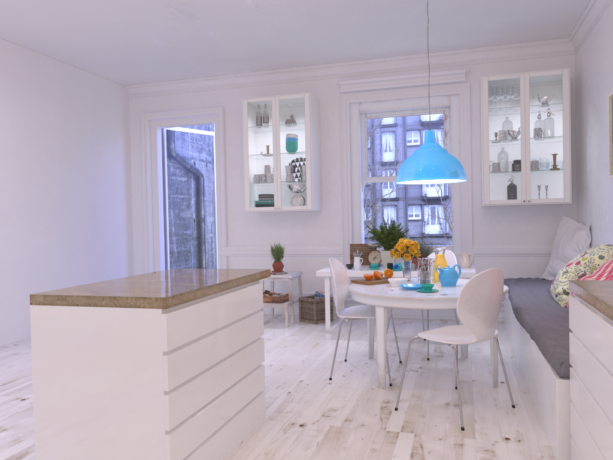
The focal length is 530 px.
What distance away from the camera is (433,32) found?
5185mm

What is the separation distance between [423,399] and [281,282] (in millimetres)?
3352

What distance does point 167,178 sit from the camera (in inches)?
283

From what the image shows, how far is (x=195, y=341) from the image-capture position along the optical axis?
2.31m

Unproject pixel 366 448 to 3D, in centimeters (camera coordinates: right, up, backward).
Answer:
(30, -108, -261)

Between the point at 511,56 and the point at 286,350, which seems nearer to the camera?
the point at 286,350

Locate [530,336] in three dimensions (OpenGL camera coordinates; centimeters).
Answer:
(141, -67, -334)

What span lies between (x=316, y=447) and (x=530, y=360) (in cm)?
155

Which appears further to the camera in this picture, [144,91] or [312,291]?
[144,91]

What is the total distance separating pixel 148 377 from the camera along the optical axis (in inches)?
82.5

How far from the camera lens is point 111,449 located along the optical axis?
2153 mm

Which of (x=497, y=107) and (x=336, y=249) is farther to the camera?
(x=336, y=249)

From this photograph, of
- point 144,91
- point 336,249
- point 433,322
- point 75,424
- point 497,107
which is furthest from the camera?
point 144,91

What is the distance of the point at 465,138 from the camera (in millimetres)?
5801

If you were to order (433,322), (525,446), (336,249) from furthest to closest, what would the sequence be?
(336,249) → (433,322) → (525,446)

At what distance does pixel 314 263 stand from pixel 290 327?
1011 millimetres

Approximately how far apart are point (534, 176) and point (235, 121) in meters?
3.50

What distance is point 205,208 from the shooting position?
7658 mm

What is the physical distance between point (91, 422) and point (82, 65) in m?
4.94

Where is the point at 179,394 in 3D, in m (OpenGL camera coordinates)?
(-0.52, -0.67, -2.15)

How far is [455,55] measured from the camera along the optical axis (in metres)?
5.79

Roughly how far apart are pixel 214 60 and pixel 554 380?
4.85 meters

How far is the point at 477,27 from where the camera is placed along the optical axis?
5.06 metres
